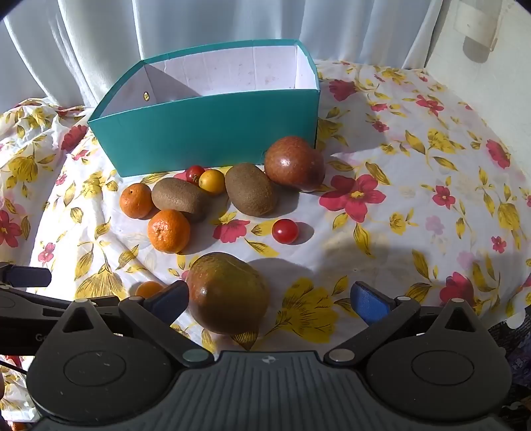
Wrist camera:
Q1. Where along the depth axis is the crumpled floral cloth at column 414, row 165, counting from the camera?
A. 45.8 inches
B. 12.3 inches
C. 29.6 inches
D. 19.1 inches
A1. B

Q2. For my depth test, please say which of the teal box at column 206, row 132 and the reddish-green apple at column 229, row 292 is the farther object.
A. the reddish-green apple
B. the teal box
A2. B

Q3. I'm curious how wide the reddish-green apple at column 229, row 292 is.
A. 1.8 inches
B. 3.9 inches
C. 2.6 inches
A3. C

